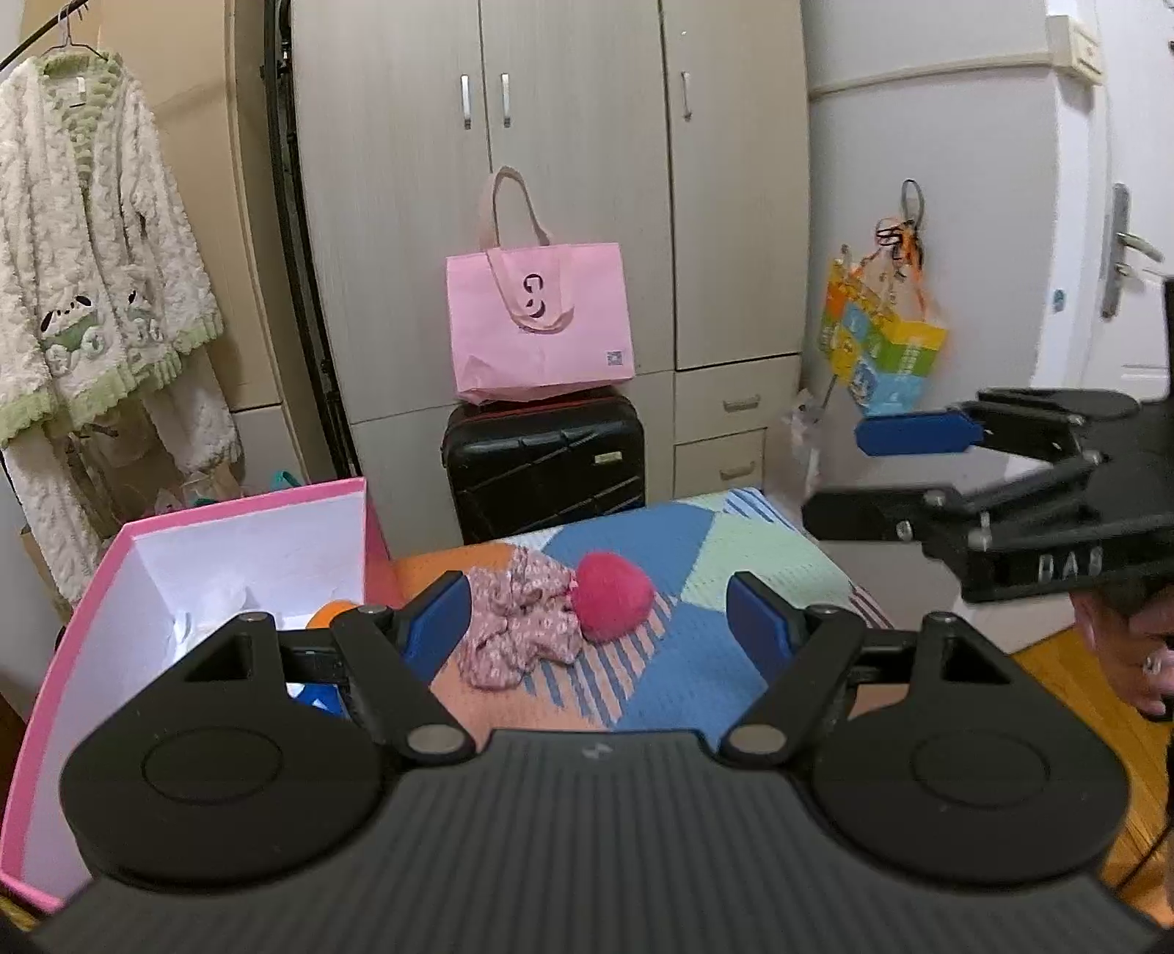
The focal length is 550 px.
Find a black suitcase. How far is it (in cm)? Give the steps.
Location: (556, 461)
Opposite edges: (448, 478), (643, 436)
Apparent size = √((643 − 448)² + (478 − 436)²) = 199 px
Actual size ≈ 34.0 cm
Distance = focal length × actual size / apparent size = 550 × 34.0 / 199 = 94.0 cm
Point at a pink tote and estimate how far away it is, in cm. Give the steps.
Location: (540, 326)
Opposite edges: (447, 292), (622, 271)
Apparent size = √((622 − 447)² + (292 − 271)²) = 176 px
Actual size ≈ 30.7 cm
Distance = focal length × actual size / apparent size = 550 × 30.7 / 176 = 95.9 cm
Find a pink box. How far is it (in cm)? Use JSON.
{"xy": [303, 548], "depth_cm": 33.6}
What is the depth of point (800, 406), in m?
1.24
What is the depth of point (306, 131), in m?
0.74
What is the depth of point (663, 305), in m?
1.09
